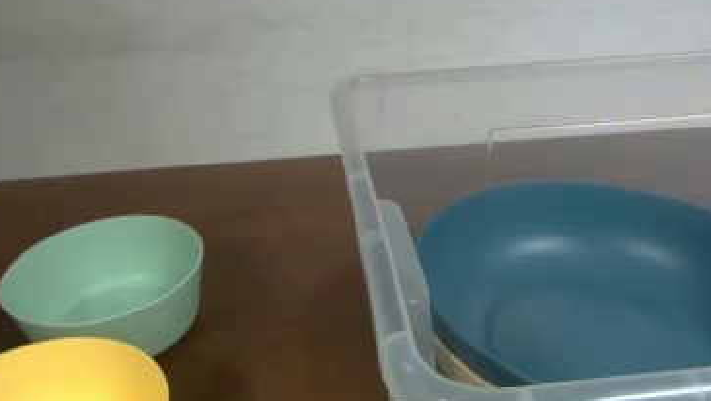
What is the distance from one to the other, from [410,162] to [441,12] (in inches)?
9.04

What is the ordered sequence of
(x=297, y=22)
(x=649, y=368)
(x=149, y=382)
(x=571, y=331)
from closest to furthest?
(x=149, y=382)
(x=649, y=368)
(x=571, y=331)
(x=297, y=22)

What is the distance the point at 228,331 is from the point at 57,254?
12.3cm

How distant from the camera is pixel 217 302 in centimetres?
41.5

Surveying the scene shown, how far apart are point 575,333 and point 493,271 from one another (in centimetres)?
5.7

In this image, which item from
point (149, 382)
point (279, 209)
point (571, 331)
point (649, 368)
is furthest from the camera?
point (279, 209)

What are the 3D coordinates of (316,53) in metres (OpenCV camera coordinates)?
(-0.036, -0.134, 0.585)

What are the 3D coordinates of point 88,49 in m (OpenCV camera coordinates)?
(-0.240, -0.135, 0.569)

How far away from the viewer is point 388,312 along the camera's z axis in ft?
0.62

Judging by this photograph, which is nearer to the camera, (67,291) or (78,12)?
(67,291)

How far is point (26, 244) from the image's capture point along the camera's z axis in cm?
49.8

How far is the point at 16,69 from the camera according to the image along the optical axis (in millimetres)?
572

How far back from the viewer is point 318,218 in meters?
0.51

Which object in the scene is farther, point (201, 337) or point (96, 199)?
point (96, 199)

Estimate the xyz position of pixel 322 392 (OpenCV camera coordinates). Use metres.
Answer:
(-0.018, 0.104, 0.337)

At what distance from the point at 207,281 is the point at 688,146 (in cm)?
33.3

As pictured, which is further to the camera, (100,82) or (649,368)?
(100,82)

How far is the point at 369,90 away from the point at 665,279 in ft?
0.68

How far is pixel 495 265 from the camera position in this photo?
376 millimetres

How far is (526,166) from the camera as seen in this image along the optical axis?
0.41 meters

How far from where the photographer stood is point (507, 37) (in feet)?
1.95

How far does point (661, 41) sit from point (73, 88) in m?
0.55

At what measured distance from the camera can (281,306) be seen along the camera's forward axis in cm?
40.8
